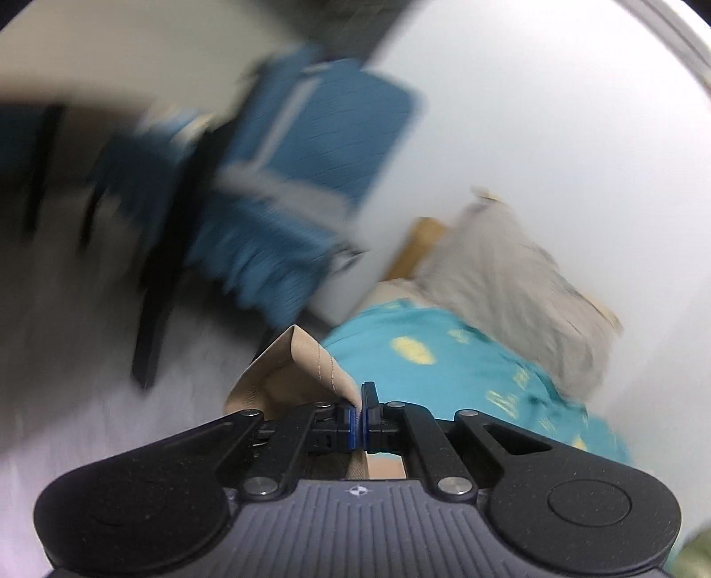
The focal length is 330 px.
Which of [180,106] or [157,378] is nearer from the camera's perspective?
[180,106]

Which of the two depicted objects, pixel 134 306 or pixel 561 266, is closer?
pixel 134 306

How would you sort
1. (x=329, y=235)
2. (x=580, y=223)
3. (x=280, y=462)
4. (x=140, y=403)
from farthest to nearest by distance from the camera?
(x=580, y=223), (x=329, y=235), (x=140, y=403), (x=280, y=462)

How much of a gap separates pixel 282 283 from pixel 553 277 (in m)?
0.761

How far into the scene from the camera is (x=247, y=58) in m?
0.311

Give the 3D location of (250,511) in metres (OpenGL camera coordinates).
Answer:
(-0.020, -0.037, -0.051)

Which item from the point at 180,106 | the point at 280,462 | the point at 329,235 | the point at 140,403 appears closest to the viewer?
the point at 280,462

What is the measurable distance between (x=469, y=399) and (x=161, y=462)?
18.82 inches

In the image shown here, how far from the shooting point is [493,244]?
80.8 cm

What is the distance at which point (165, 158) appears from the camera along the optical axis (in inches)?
25.40

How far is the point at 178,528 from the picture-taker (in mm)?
42

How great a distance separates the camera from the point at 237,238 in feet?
2.335

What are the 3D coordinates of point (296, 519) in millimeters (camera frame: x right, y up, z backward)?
(-11, -38, -50)

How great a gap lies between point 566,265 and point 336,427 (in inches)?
43.76

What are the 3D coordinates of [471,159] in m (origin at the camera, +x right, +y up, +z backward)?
(0.361, 0.480, -0.934)

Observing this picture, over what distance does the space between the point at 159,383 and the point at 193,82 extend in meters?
0.624

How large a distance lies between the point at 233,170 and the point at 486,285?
2.315ft

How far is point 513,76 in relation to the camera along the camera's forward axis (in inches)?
31.93

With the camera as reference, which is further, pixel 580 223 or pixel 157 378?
pixel 580 223

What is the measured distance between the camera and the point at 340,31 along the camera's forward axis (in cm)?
94.0

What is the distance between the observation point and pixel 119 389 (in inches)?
22.08

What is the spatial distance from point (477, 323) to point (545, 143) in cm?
66.0

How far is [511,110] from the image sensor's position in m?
0.853
